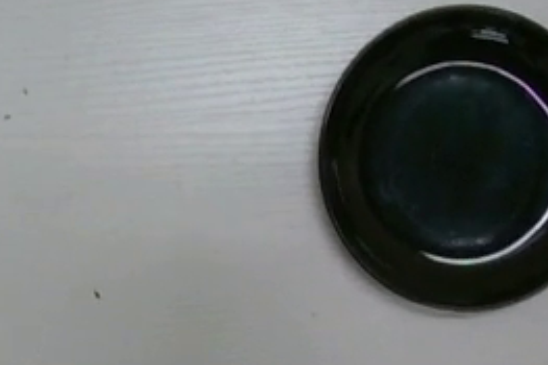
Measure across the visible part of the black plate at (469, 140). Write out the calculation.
Physical size: about 14.7 cm
Edge pixels: (466, 7), (466, 307)
Size in pixels = 307 - 7 = 300 px
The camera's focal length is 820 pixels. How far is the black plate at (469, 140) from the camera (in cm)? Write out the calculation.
Distance from the camera = focal length * physical size / size in pixels = 820 * 14.7 / 300 = 40.2 cm
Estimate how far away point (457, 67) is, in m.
0.405
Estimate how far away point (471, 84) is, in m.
0.407
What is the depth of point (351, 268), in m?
0.419
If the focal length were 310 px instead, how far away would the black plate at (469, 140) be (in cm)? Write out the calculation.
Distance from the camera = focal length * physical size / size in pixels = 310 * 14.7 / 300 = 15.2 cm
